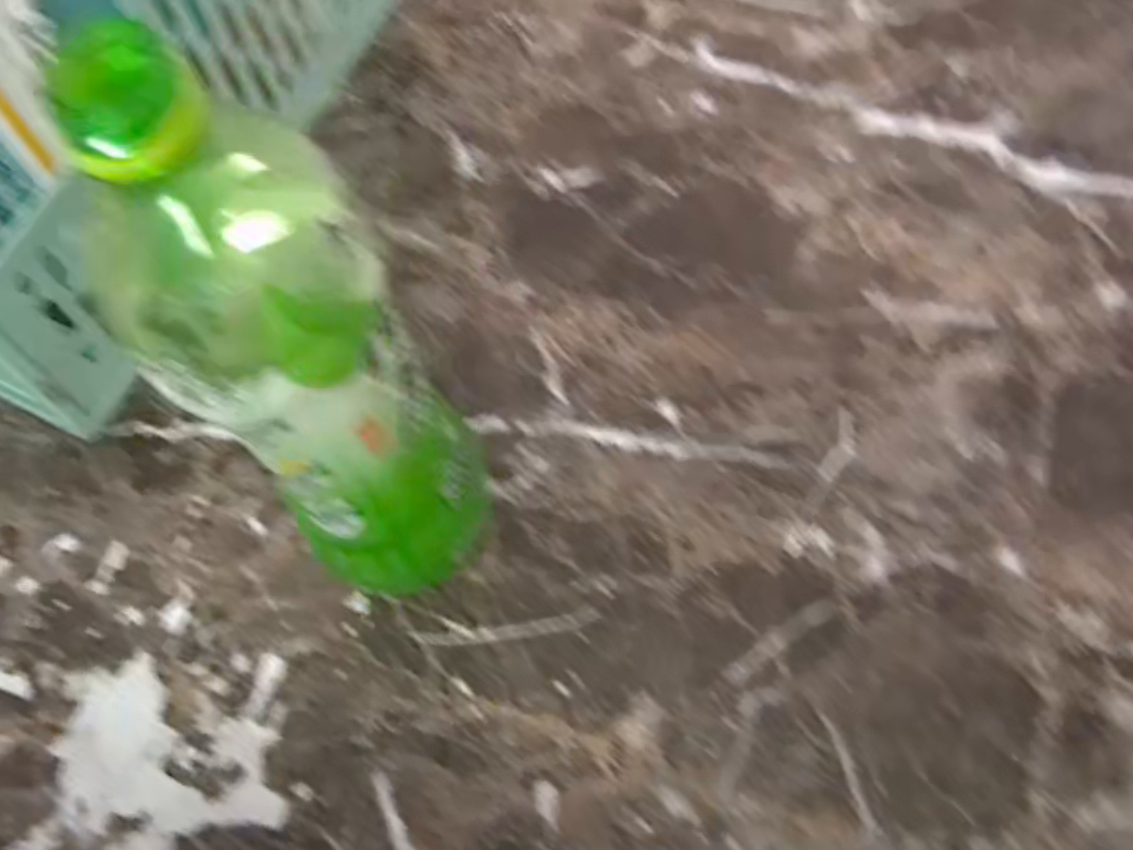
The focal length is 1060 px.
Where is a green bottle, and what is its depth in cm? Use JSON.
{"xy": [227, 249], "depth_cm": 23.7}
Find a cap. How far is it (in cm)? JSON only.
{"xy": [133, 106], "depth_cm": 21.7}
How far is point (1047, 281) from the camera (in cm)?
39.7
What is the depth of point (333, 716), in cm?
37.0
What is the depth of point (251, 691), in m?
0.38
